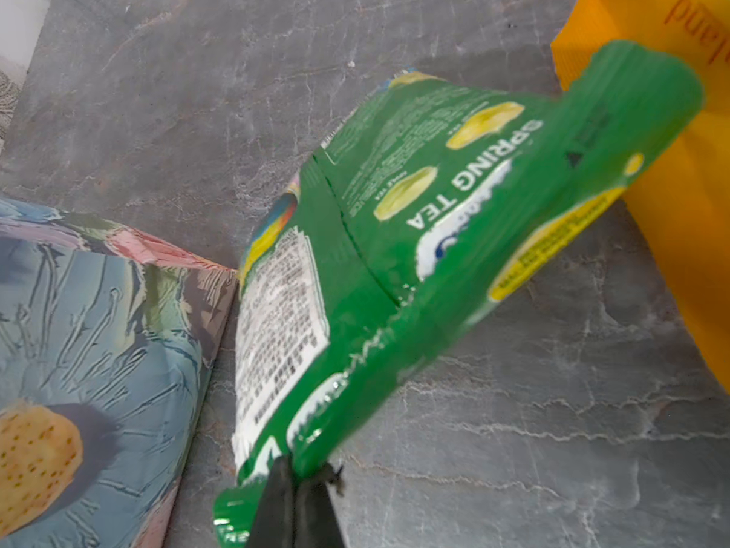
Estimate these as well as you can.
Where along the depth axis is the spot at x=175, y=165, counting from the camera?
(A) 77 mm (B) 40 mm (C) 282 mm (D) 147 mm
C

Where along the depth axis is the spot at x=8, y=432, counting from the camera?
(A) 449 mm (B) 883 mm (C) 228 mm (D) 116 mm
D

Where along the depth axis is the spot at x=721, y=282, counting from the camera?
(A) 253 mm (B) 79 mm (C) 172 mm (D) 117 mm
D

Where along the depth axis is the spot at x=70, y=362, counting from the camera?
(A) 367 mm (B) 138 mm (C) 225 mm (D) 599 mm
B

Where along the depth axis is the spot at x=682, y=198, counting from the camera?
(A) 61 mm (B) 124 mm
B

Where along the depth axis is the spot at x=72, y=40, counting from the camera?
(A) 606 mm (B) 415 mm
B

